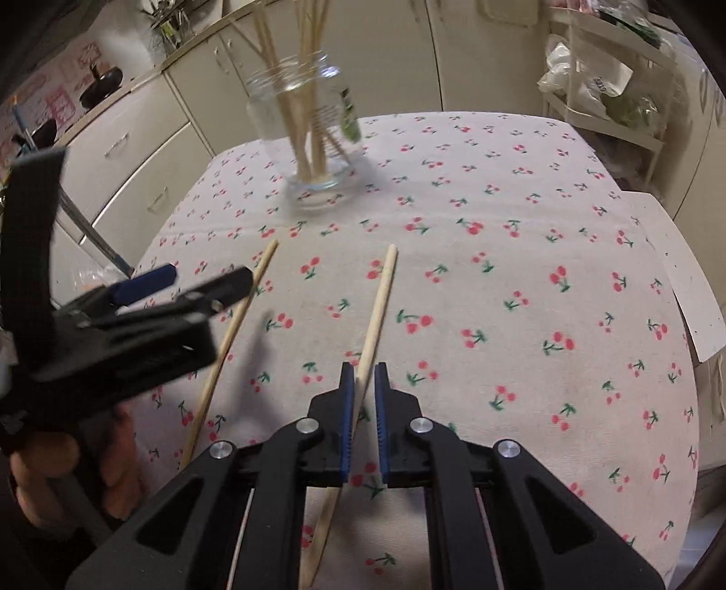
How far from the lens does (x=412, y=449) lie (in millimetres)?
72

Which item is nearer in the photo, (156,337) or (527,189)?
(156,337)

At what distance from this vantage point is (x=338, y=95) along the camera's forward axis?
168mm

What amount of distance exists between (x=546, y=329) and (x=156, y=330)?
0.178 m

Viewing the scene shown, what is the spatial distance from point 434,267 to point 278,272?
106 mm

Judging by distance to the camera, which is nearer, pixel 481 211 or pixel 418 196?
pixel 481 211

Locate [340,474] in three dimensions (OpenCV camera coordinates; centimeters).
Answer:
(-0.7, 4.6, 6.5)

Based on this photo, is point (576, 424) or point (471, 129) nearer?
point (576, 424)

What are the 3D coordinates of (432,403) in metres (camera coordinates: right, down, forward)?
(0.032, 0.047, 0.123)

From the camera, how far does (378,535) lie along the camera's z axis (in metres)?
0.093

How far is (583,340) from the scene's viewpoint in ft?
0.382

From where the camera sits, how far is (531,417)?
10.7 centimetres

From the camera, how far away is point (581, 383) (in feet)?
0.347

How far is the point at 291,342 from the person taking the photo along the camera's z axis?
158 mm

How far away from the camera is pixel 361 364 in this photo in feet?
0.460

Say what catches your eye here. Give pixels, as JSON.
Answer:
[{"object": "white card", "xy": [689, 290]}]

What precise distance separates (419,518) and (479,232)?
0.552ft

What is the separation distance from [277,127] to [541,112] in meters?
0.928
